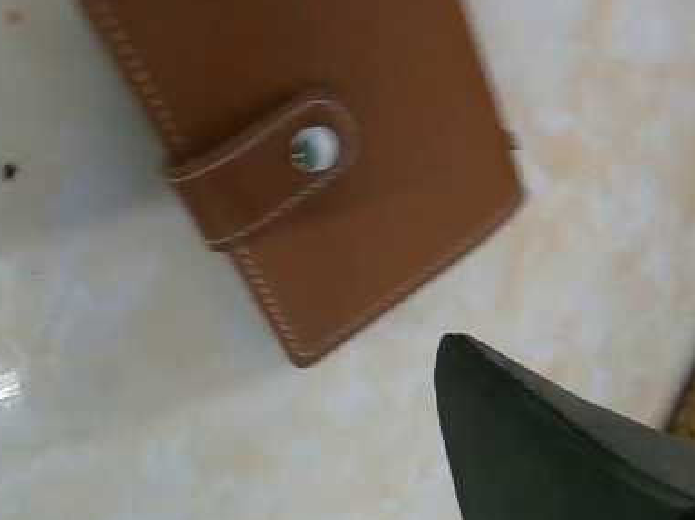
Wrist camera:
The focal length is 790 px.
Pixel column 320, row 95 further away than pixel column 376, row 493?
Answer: no
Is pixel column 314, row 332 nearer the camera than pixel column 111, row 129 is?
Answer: no
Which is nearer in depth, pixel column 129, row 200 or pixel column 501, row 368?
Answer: pixel column 501, row 368
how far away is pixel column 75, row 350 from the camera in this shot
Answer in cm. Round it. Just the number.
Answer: 17
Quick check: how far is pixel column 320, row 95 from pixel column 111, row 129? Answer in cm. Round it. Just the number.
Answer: 4
